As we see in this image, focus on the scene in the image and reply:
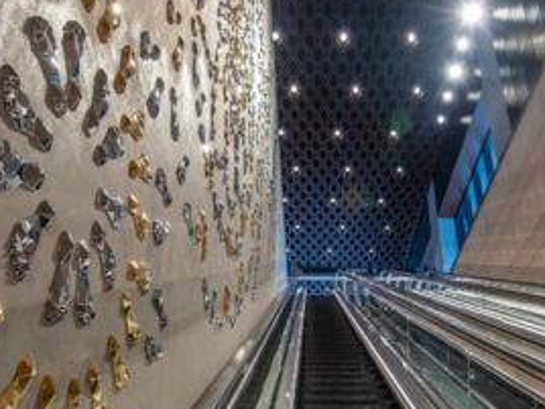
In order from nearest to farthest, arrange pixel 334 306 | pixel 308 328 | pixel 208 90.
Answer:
pixel 208 90
pixel 308 328
pixel 334 306

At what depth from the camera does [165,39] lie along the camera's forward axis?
2.68m

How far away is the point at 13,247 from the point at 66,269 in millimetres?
280

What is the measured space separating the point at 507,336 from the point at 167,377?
2392 mm

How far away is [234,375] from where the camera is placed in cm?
300

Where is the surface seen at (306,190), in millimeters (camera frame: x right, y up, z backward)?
(1174, 426, -19241)

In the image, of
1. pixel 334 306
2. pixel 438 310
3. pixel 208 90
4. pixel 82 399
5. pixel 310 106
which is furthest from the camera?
pixel 310 106

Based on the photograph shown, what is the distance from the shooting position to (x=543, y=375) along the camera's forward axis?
259 cm

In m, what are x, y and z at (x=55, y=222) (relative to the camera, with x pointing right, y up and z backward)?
(-0.54, -0.05, -1.54)

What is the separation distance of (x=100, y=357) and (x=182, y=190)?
122 cm

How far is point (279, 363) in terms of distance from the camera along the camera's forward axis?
173 inches

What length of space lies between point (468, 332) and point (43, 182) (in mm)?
3365

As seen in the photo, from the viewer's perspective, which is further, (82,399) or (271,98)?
(271,98)

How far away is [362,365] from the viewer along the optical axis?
618cm

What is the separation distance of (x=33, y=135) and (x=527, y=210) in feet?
29.4

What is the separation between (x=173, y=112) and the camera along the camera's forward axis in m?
2.78

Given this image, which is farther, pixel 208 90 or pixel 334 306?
pixel 334 306

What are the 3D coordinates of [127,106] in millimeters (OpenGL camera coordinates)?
(-497, 332, -2137)

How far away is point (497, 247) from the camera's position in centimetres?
1071

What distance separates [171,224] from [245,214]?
9.13 ft

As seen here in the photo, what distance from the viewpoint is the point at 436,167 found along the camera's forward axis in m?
17.9

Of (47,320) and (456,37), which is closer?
(47,320)

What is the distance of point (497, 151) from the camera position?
11.1 metres
